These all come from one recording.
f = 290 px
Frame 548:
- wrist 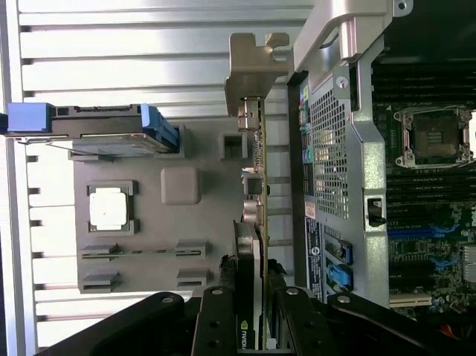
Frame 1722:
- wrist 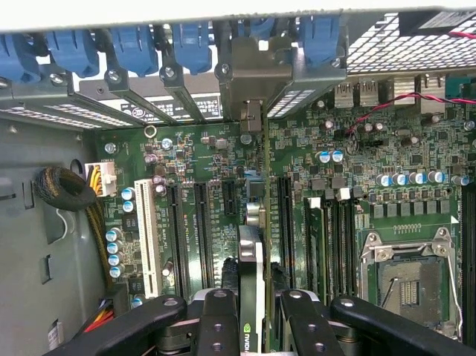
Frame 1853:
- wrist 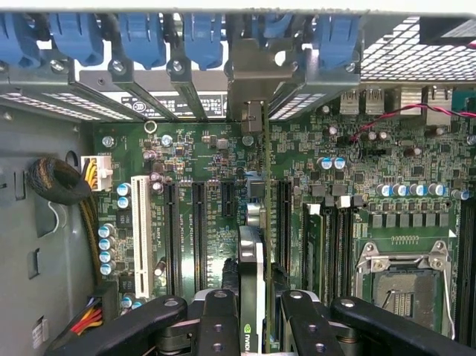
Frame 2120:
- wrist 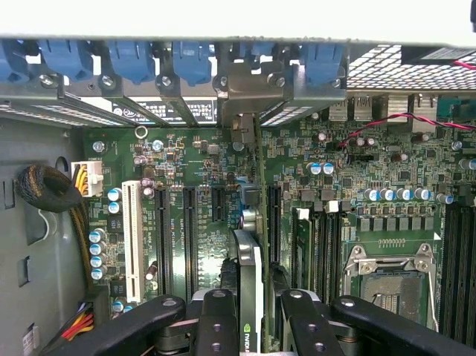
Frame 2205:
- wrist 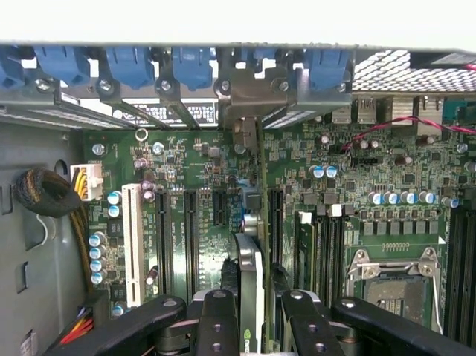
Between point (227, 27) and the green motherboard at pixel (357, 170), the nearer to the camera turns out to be point (227, 27).
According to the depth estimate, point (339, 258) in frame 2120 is 226 mm from the camera.
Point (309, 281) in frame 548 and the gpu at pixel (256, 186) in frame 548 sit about 248 mm from each other.
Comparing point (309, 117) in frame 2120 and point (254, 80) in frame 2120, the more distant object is point (309, 117) in frame 2120.
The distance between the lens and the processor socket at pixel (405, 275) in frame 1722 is 227 mm.
